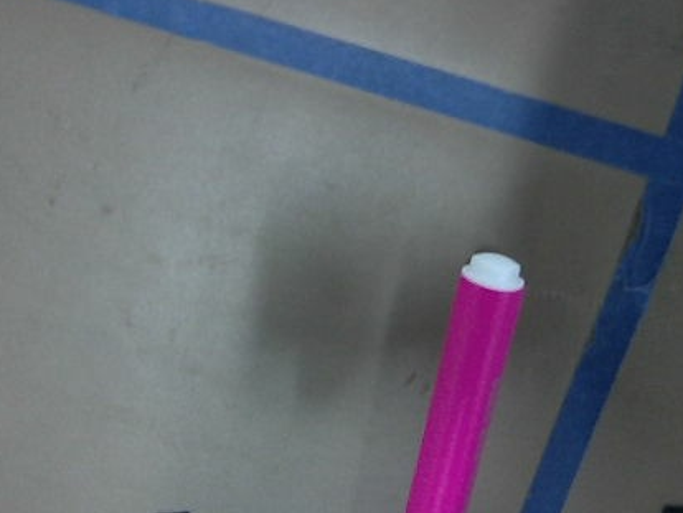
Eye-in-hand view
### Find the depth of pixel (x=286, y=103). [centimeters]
18.5

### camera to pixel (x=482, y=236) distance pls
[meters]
0.187

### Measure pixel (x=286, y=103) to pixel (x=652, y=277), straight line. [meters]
0.098

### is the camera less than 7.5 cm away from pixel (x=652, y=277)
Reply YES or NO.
NO

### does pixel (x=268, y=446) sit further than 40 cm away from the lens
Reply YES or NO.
NO

